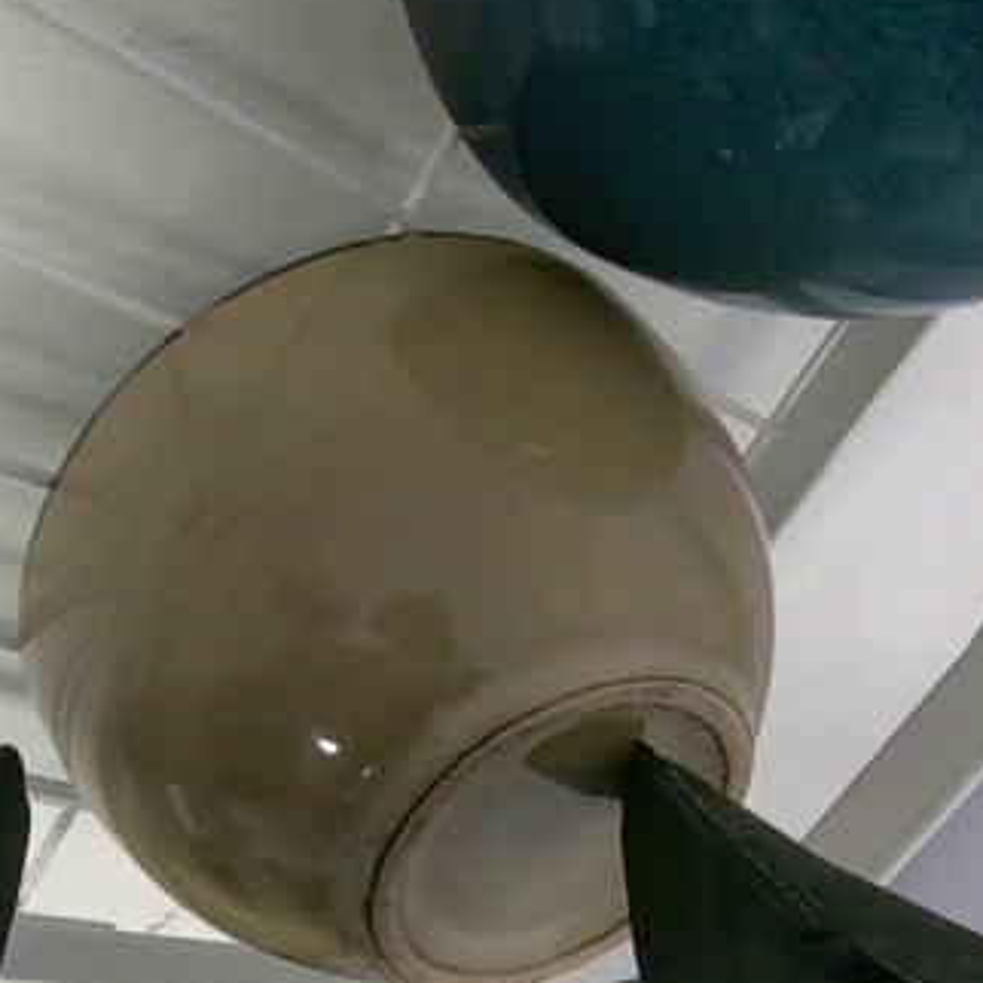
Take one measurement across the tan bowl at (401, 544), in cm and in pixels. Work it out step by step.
True size ≈ 9.4 cm
Edge pixels: (154, 878), (668, 364)
Apparent size = √((668 - 154)² + (878 - 364)²) = 727 px
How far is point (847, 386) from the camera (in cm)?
20.1
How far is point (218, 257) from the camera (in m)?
0.196
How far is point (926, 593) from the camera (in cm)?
33.6
